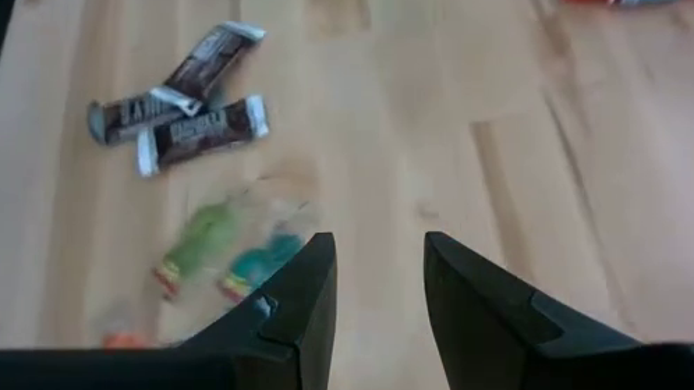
Give me the range from the camera to point <598, 312>. It's 20.5 cm away.
Along the viewing direction, how far away is point <361, 107>? It's 26.4 cm away.
Given point <481, 110> and point <21, 130>, return the one farther from the camera. Point <21, 130> is farther.
Which one is more distant from the lens: point <427, 284> or point <435, 39>? That's point <435, 39>.
Determine whether point <186, 89> is positioned at a distance of less than 20 cm from the camera. no
Now find how far point <186, 89> is from point <435, 39>. They're about 15.4 cm apart.
